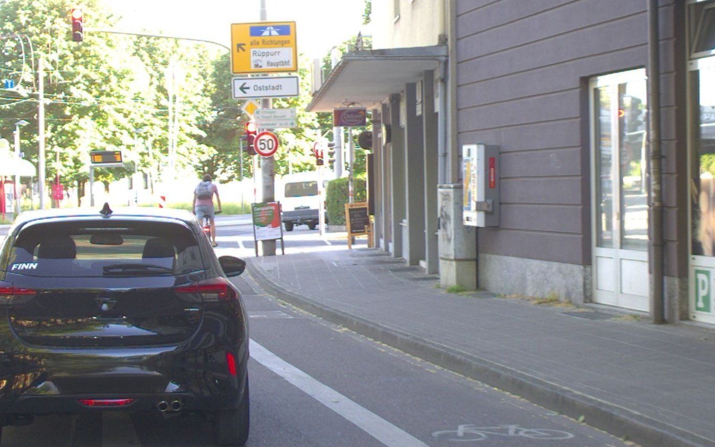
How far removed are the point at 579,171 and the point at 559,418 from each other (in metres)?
7.65

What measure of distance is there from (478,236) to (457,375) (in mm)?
8014

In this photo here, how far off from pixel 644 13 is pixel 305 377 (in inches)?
211

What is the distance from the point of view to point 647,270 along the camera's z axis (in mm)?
18030

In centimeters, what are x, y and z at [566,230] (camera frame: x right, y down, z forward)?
(237, 7, 2031)

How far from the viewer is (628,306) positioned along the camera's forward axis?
61.2ft

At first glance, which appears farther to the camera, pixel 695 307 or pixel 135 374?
pixel 695 307

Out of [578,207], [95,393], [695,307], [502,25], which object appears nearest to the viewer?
[95,393]

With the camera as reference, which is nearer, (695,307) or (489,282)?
(695,307)

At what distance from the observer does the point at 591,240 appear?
19463 millimetres

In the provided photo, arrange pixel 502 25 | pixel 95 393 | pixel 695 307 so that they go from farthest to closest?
pixel 502 25
pixel 695 307
pixel 95 393

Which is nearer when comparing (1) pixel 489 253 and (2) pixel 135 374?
(2) pixel 135 374

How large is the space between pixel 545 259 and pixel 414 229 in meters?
13.7

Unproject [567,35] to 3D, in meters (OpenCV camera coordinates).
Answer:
(2.37, -2.11, 20.21)

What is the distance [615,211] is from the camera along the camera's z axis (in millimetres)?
19121

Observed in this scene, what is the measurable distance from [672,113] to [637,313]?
242 cm

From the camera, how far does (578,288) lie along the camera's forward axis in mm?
19946

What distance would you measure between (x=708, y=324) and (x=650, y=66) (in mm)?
2750

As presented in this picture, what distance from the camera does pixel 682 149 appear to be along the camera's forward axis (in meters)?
16.8

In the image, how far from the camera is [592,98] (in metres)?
19.4

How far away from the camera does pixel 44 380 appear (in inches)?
386

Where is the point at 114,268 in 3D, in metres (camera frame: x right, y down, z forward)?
(-1.36, 0.25, 9.99)

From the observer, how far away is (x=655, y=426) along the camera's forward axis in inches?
430
